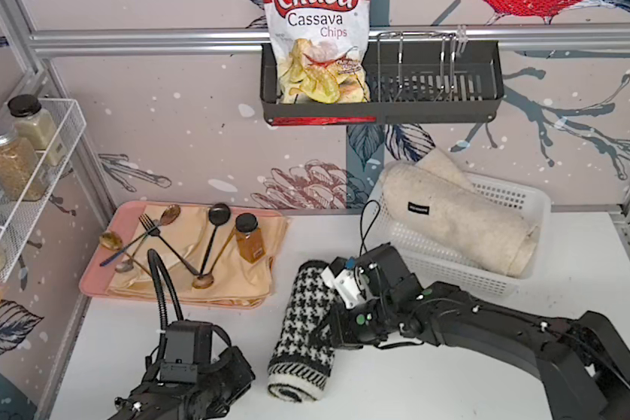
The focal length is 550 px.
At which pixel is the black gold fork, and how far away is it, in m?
(147, 224), 1.202 m
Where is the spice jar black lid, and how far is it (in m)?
(31, 123), 0.821 m
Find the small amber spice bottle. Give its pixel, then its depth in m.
(250, 247), 1.099 m
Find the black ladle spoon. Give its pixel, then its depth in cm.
(219, 214), 121.6 cm
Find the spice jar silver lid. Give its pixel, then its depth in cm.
(14, 162), 76.3 cm
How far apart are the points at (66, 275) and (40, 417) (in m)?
0.295
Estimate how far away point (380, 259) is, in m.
0.764
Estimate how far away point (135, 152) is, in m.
1.171
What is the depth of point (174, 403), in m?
0.637
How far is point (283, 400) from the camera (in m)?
0.885
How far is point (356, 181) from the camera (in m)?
1.230
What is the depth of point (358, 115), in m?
0.920
